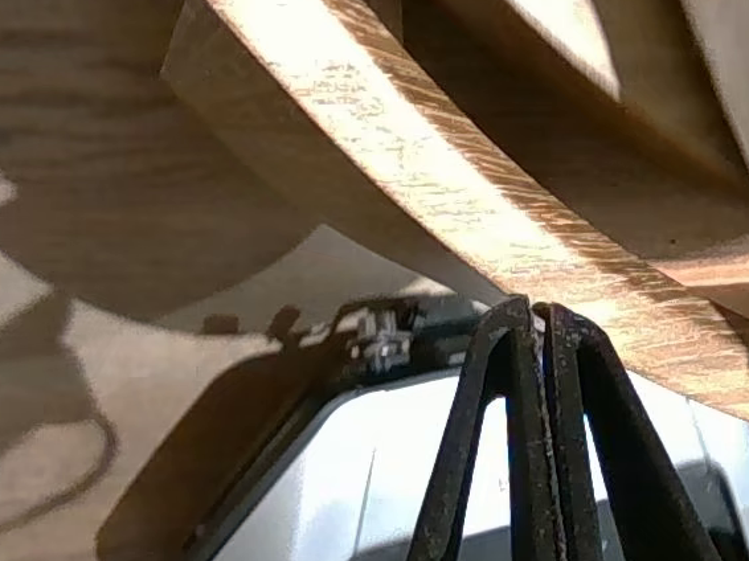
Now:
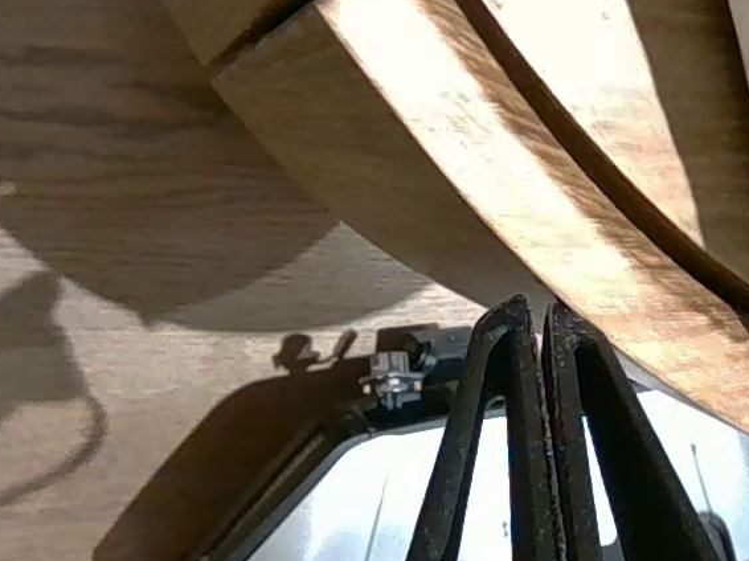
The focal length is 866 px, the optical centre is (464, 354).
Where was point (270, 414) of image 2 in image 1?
[264, 390]
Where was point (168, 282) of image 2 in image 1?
[154, 261]
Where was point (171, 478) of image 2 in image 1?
[170, 457]
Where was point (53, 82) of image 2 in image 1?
[28, 64]
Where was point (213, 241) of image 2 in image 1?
[199, 218]
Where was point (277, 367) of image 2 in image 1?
[269, 341]
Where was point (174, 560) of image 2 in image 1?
[177, 539]
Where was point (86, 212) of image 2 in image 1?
[70, 194]
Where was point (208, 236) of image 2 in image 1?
[193, 212]
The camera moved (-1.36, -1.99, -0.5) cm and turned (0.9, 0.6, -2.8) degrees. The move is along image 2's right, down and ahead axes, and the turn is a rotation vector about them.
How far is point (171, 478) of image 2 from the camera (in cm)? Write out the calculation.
Same point in image 1: (170, 457)
Lens distortion: small
Corrected for the turn = (170, 457) rotated by (-0.9, -0.6, 2.8) degrees = (154, 456)
Disparity in y = 456 − 478 = -22 px
Pixels from centre = 456 − 354 = 102 px
Depth = (focal length × move down − pixels from centre × move ahead) / disparity = (866 × (-1.99) − 102 × (-0.5)) / (-22) = (-1723.34 − (-51)) / (-22) = -1672.34 / (-22) = 76.0 cm
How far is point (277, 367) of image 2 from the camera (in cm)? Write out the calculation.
Same point in image 1: (269, 341)
Lens distortion: small
Corrected for the turn = (269, 341) rotated by (-0.9, -0.6, 2.8) degrees = (260, 345)
Disparity in y = 345 − 367 = -22 px
Pixels from centre = 345 − 354 = -9 px
Depth = (focal length × move down − pixels from centre × move ahead) / disparity = (866 × (-1.99) − (-9) × (-0.5)) / (-22) = (-1723.34 − 4.5) / (-22) = -1727.84 / (-22) = 78.5 cm
